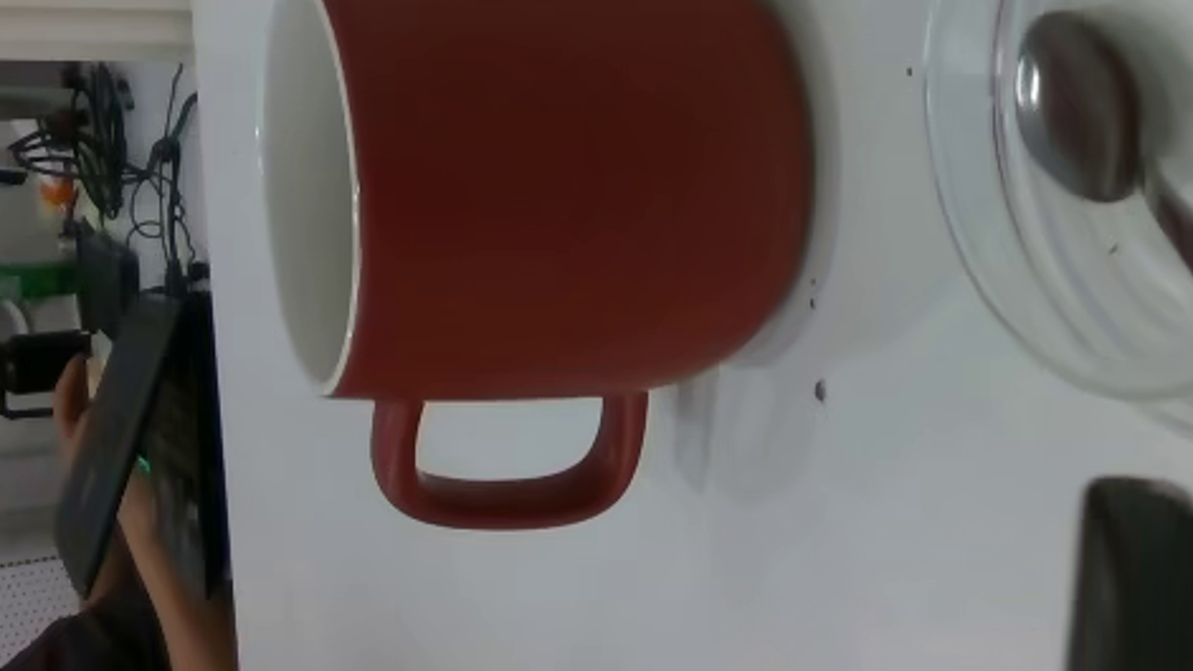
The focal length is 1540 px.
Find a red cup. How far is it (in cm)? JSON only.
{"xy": [535, 140], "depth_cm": 26.3}
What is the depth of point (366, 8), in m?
0.263
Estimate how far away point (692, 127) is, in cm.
27.8
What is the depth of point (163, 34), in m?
0.901
